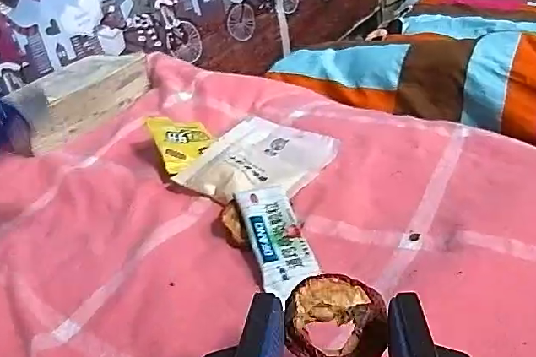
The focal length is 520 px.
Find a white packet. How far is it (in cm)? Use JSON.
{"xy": [257, 160], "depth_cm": 26.3}
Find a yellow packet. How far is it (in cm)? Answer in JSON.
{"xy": [179, 139], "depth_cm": 28.4}
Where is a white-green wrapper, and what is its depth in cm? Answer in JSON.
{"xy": [278, 240], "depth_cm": 20.5}
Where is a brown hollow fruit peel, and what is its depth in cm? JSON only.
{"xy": [325, 304], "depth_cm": 12.4}
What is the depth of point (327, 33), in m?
1.481
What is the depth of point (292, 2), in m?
1.287
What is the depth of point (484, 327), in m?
0.158
